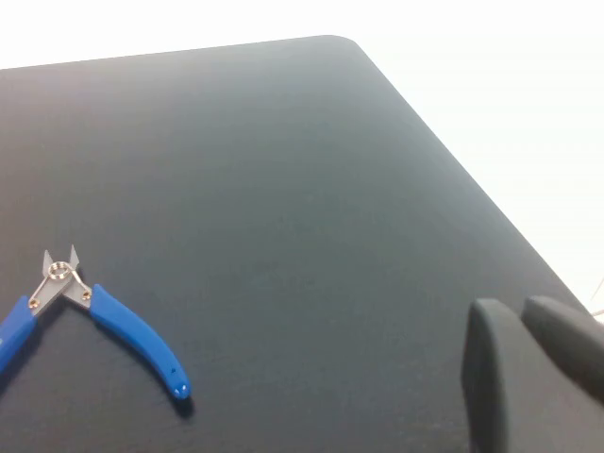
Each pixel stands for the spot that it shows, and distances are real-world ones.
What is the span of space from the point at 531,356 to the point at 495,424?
0.025 m

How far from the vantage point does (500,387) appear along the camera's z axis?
0.079 meters

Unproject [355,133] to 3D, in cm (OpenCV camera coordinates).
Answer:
(4.1, -6.7, 38.0)

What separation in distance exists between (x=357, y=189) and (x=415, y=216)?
3.9 cm

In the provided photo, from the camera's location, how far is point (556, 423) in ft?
0.224

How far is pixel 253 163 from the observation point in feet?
1.148

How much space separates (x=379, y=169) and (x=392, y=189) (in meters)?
0.020

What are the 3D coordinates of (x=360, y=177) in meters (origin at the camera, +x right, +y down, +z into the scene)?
(0.041, -0.034, 0.345)

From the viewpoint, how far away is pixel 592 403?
0.076 meters

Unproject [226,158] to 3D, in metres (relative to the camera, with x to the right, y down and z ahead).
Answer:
(-0.042, -0.047, 0.353)

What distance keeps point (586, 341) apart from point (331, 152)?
278mm

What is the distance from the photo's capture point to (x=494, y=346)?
0.304ft

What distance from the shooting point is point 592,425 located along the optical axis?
0.068 metres

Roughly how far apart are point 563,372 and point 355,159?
0.280 metres

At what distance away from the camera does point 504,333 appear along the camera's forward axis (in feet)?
0.318

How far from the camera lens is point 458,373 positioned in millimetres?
250

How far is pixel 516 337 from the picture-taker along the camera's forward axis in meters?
0.096
